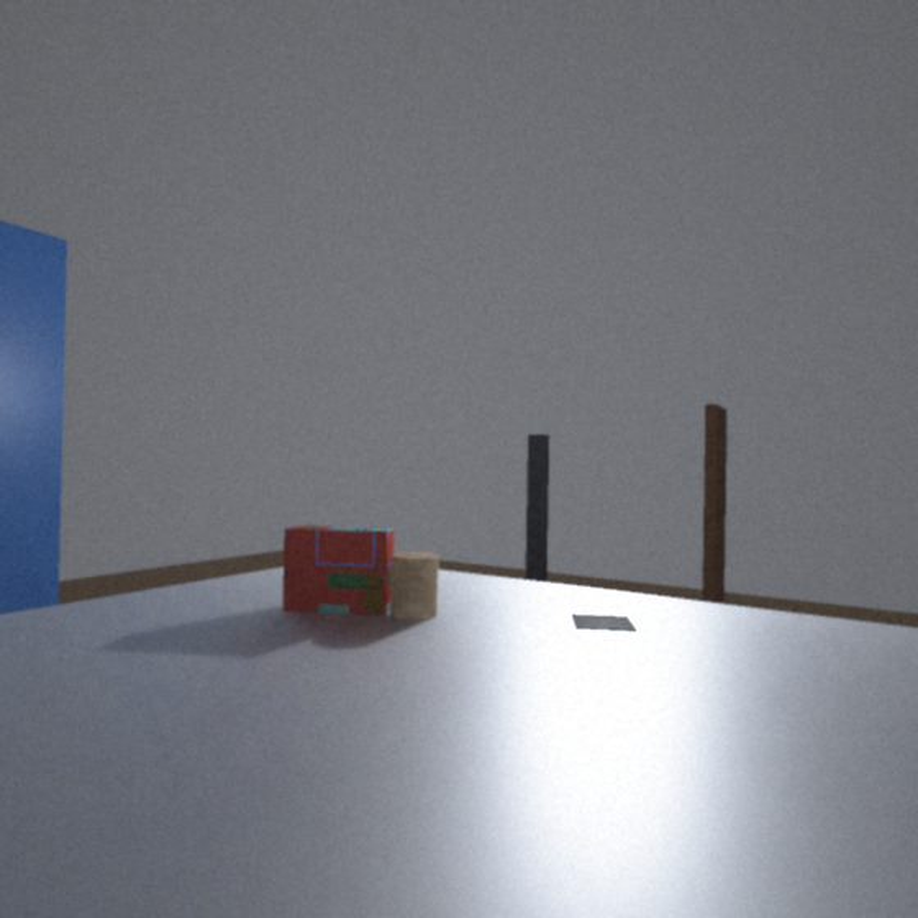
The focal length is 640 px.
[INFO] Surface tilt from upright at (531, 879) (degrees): 90 degrees
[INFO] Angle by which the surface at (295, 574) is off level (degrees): 90 degrees
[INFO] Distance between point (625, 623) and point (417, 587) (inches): 9 inches
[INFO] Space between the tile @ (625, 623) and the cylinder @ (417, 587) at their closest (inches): 6 inches
